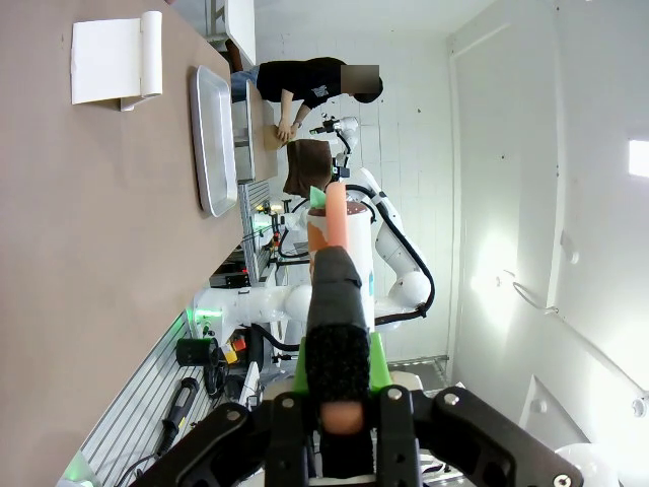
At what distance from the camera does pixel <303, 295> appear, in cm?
107.5 centimetres
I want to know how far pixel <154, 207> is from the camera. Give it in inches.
21.5 inches
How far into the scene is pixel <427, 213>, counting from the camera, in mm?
4151 millimetres
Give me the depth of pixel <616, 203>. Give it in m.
1.562 metres
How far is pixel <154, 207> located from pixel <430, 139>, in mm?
3908 millimetres
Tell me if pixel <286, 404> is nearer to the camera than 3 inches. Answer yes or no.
No
